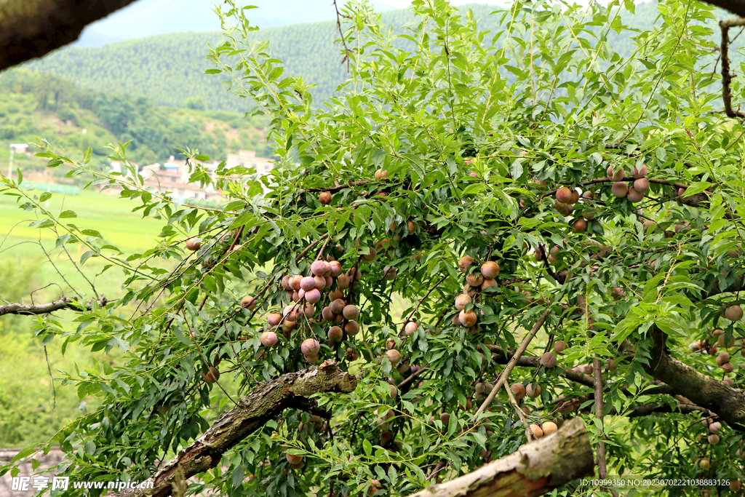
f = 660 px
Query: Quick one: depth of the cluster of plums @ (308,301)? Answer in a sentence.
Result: That's 1.40 m.
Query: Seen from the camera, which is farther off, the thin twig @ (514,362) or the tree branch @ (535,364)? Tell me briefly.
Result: Looks like the tree branch.
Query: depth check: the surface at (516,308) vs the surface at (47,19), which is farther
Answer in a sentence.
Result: I'd go with the surface at (516,308).
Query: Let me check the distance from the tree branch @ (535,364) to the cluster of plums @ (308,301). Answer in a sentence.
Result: My estimate is 0.71 m.
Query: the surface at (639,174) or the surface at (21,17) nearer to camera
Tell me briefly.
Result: the surface at (21,17)
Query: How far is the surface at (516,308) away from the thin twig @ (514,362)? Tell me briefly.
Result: Looks like 0.12 m.
